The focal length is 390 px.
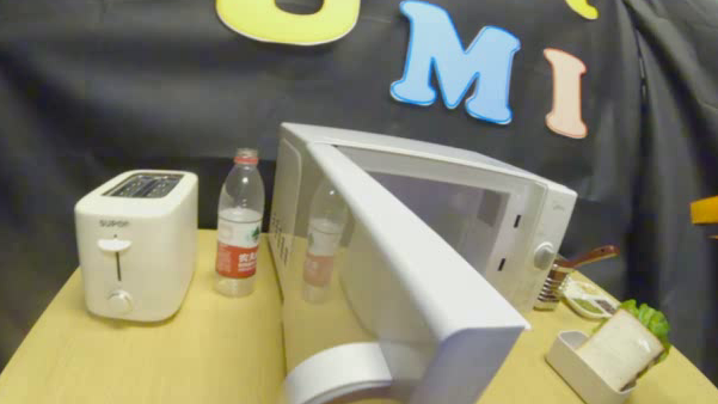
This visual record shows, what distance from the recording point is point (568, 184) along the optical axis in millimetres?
1068

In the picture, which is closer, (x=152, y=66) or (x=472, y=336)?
(x=472, y=336)

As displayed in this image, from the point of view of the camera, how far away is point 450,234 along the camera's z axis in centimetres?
70.7

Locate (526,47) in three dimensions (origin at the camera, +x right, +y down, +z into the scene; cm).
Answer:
(49.3, -51.3, 93.4)

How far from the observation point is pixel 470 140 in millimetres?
957

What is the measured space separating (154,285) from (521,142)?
3.227 ft

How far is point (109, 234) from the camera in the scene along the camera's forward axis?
370 millimetres

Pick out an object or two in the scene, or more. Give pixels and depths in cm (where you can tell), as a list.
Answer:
- water bottle (237,225)
- white toaster (134,243): 38.1 cm
- white microwave (467,203): 68.8 cm

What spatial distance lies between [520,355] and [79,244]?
25.69 inches

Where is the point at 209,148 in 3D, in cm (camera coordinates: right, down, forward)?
(-29.2, -13.0, 72.2)

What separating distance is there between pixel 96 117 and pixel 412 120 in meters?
0.69

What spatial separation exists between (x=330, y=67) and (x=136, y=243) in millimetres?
583

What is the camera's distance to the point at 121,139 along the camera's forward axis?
0.65 metres

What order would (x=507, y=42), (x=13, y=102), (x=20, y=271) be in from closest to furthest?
(x=13, y=102), (x=20, y=271), (x=507, y=42)

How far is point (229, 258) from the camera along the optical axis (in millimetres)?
521

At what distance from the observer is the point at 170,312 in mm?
427

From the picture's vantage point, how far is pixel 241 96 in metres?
0.72

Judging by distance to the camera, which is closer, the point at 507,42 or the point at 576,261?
the point at 576,261
